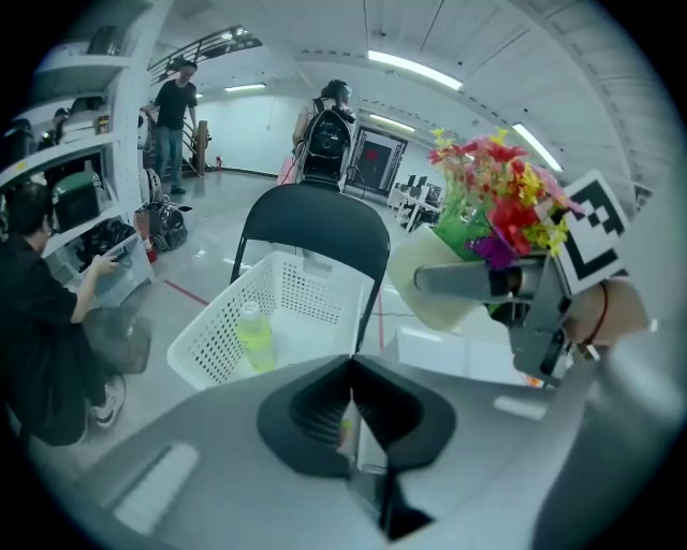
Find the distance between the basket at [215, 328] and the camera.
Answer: Its depth is about 239 millimeters.
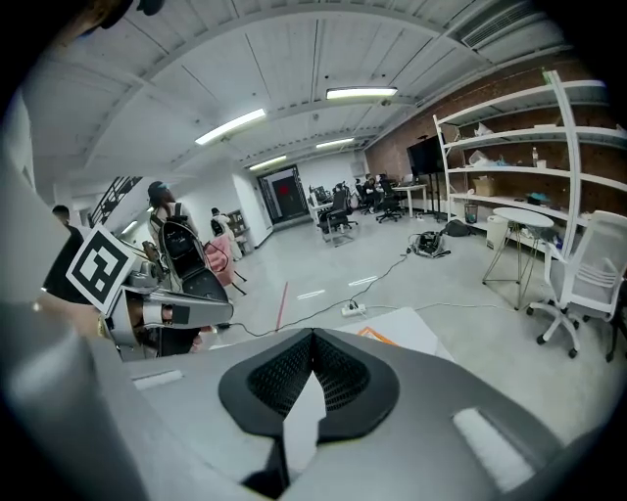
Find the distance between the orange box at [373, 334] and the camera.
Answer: Its depth is about 438 millimeters.
